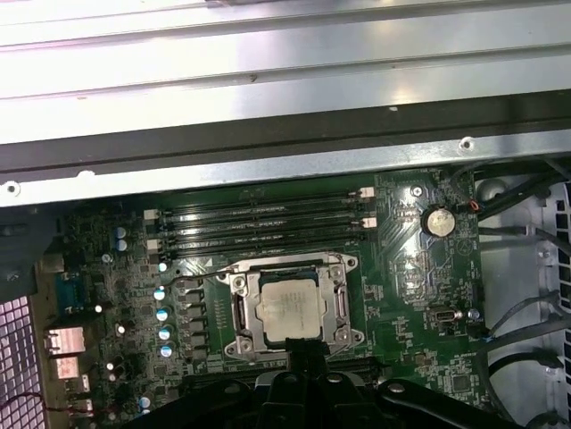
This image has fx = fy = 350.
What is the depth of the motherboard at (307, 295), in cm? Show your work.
Actual span: about 30.6 cm
Opposite edges: (58, 310), (480, 285)
Span in pixels = sqrt((480 - 58)^2 + (310 - 285)^2) = 423 px
Depth = focal length * actual span / span in pixels = 350 * 30.6 / 423 = 25.3 cm
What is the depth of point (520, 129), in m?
0.108
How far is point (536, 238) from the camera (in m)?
0.275
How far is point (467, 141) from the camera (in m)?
0.108
